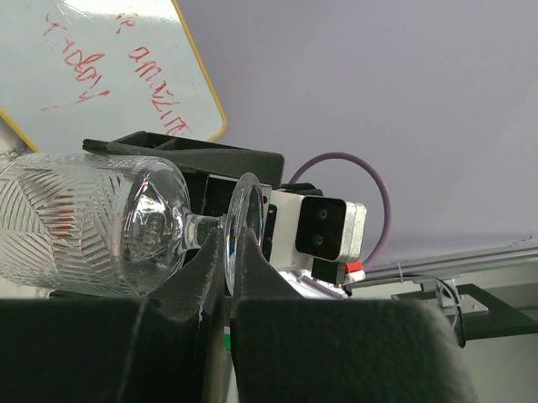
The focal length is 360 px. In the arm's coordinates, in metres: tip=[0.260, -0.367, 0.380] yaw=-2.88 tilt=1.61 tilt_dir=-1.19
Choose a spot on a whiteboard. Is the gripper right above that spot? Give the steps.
Whiteboard: pixel (82, 53)
Where the gripper would land: (159, 249)
Offset right in the picture ≈ 0.001 m
Offset up in the picture ≈ 0.369 m
Picture right, in the arm's axes = (cos(yaw), sin(yaw)) = (cos(-2.88), sin(-2.88)) = (-0.966, -0.259)
Picture up, in the arm's axes = (-sin(yaw), cos(yaw)) = (0.259, -0.966)
Move = offset right · picture right + offset up · picture up = 0.001 · (-0.966, -0.259) + 0.369 · (0.259, -0.966) = (0.095, -0.357) m
Target = tip + move = (0.260, -0.367) + (0.095, -0.357) = (0.355, -0.724) m
Length of the move = √(0.095² + (-0.357)²) = 0.369 m
Lined up (within 0.02 m)? 0.369 ≥ 0.02, so no
